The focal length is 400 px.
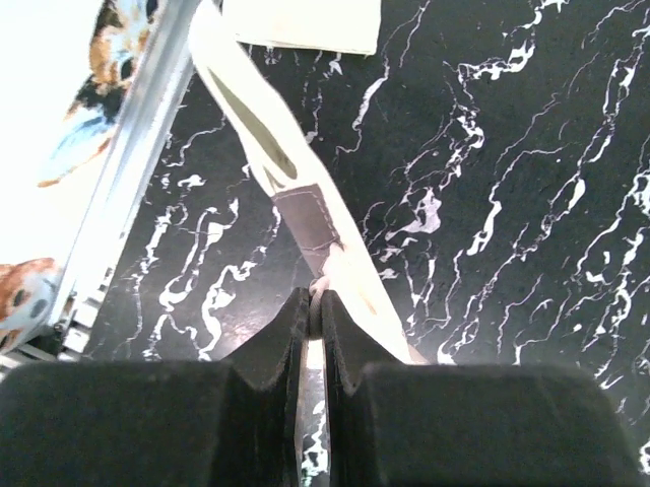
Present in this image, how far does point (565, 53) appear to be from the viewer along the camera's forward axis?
32.5 centimetres

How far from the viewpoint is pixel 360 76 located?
33.4 centimetres

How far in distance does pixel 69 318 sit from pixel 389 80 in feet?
1.261

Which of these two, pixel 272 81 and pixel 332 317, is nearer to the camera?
pixel 332 317

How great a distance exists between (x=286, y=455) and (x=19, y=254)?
372 millimetres

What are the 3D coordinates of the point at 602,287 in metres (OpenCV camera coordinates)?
(0.256, 0.036, 0.353)

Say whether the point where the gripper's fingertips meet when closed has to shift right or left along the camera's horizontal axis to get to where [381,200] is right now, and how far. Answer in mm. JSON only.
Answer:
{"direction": "right", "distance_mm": 57}

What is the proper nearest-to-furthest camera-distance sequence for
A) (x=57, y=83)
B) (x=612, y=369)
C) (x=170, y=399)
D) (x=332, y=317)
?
(x=170, y=399) < (x=332, y=317) < (x=57, y=83) < (x=612, y=369)

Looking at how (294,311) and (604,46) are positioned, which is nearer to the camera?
(294,311)

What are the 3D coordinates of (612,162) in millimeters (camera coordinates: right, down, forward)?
(253, -72, 337)

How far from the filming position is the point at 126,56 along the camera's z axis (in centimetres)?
35.9

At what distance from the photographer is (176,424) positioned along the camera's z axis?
0.031 meters

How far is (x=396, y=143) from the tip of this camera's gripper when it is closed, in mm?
230

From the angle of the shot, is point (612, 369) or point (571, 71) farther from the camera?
point (612, 369)

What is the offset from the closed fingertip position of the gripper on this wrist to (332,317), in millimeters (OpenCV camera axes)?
(5, 1, -38)

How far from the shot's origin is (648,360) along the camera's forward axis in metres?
0.361

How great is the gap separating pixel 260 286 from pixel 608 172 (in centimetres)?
31.9

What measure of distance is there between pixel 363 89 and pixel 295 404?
31.4 cm

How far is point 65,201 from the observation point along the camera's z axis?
14.46 inches

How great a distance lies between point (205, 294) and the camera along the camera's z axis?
14.46 inches

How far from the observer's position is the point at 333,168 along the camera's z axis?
1.131ft

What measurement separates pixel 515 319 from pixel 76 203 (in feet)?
1.409

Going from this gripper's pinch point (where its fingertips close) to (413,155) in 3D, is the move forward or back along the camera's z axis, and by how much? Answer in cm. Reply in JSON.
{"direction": "forward", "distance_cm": 19.3}

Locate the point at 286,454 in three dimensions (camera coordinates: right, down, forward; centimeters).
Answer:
(-0.5, 3.4, 6.4)

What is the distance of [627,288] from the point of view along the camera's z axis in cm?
35.2

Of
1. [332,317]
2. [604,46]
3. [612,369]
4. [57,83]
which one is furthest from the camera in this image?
[612,369]

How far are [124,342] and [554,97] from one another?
1.451ft
